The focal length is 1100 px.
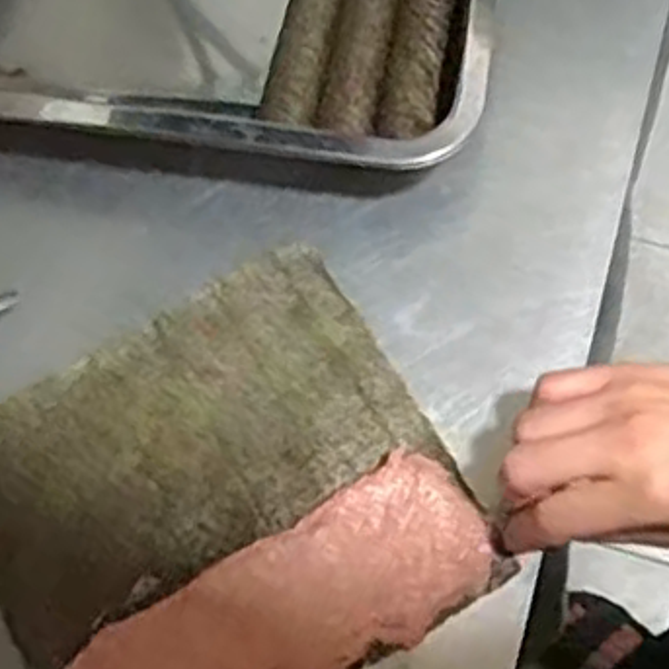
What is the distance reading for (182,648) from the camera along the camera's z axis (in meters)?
0.456

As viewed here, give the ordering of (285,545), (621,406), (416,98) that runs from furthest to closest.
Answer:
(416,98), (285,545), (621,406)

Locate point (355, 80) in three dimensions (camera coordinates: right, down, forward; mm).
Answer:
(11, -126, 541)

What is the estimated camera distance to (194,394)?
513 mm

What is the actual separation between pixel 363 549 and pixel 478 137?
21.3 centimetres

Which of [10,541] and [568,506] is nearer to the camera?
[568,506]

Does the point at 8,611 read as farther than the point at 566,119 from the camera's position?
No

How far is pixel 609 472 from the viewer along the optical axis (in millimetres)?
422

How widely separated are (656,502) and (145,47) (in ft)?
1.531

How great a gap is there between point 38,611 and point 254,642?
0.097m

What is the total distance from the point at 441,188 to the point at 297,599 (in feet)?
0.697

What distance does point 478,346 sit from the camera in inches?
20.23

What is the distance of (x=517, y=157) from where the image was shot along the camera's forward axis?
0.546 m

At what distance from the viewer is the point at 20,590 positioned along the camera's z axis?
0.483 meters

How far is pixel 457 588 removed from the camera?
46.3cm

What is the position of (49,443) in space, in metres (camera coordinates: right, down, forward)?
(-0.129, 0.049, 0.504)

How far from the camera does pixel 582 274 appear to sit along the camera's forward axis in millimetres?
520

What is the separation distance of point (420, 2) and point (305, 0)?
60mm

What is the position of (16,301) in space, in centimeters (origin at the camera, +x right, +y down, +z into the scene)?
(-15.5, -1.6, 53.8)

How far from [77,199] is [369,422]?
193mm

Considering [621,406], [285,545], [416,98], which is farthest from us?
[416,98]

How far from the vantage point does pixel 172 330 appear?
527 mm

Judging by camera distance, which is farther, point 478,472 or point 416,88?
point 416,88
